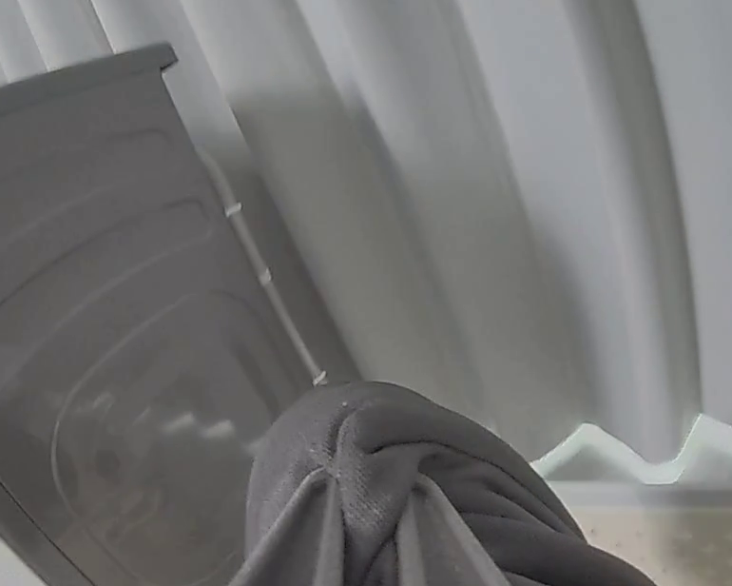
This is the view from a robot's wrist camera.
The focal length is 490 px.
**Question:** What is the depth value of pixel (331, 155) in mm?
**Answer:** 714mm or so.

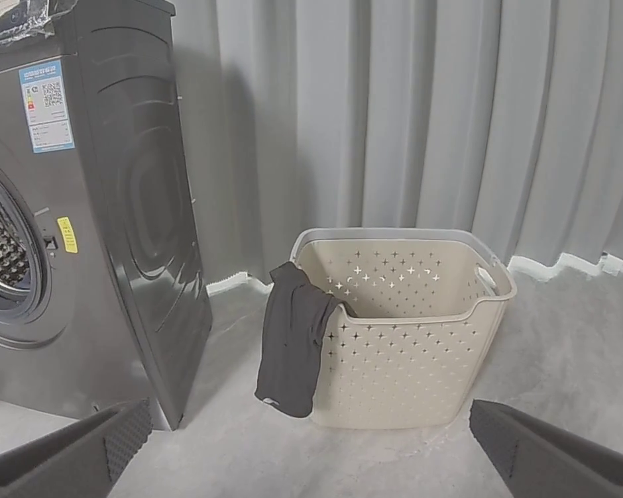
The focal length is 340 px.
**Question:** What is the depth value of the garment located at (293, 338) in mm?
**Answer:** 514mm or so.

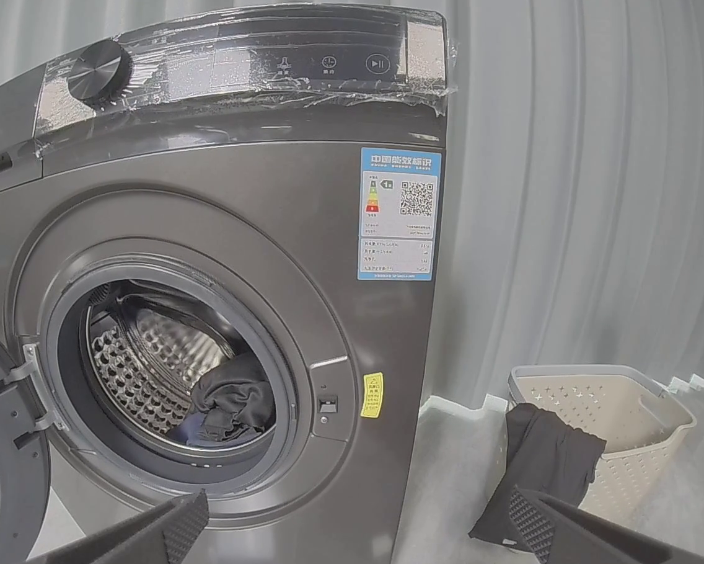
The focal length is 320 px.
**Question:** What is the depth value of the drum located at (354, 516) in mm?
**Answer:** 367mm or so.

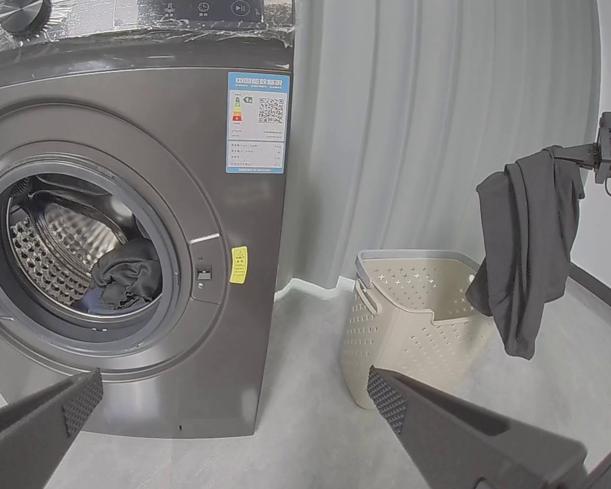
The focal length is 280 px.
**Question:** What is the depth value of pixel (70, 414) in mm?
**Answer:** 60mm or so.

